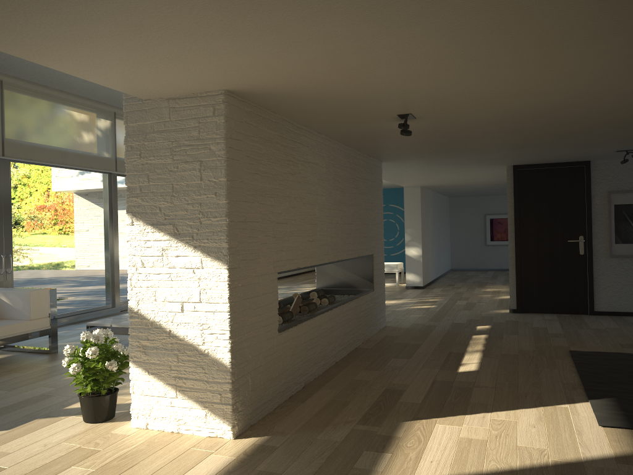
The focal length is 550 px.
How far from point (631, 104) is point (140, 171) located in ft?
10.6

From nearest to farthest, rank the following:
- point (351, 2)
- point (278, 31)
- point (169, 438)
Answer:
point (351, 2)
point (278, 31)
point (169, 438)

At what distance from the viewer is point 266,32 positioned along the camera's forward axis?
2.20 m

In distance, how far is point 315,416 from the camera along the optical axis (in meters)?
3.41

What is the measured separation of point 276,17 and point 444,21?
2.14ft

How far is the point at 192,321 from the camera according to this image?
10.3 feet

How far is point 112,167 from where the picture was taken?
7995 millimetres

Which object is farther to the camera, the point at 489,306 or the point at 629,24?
the point at 489,306

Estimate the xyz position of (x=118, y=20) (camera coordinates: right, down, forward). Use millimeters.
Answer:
(-733, -780, 2035)

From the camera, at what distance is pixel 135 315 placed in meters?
3.28

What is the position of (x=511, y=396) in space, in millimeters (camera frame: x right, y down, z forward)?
(1323, 1124, 3720)

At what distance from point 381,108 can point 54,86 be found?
16.6 feet

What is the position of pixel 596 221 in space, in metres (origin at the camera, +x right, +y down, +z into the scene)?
(3.53, -0.12, 6.90)

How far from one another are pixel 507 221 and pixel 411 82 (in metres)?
11.9

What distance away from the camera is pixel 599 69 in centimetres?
284

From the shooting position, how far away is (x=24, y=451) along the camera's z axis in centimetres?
297

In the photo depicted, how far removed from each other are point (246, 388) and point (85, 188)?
5393 millimetres

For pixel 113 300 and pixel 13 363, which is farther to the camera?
pixel 113 300

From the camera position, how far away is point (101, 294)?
7825 mm

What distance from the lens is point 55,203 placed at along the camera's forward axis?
279 inches

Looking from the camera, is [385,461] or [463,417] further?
[463,417]

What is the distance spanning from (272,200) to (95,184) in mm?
5048

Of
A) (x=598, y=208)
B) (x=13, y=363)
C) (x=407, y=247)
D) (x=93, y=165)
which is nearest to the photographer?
(x=13, y=363)
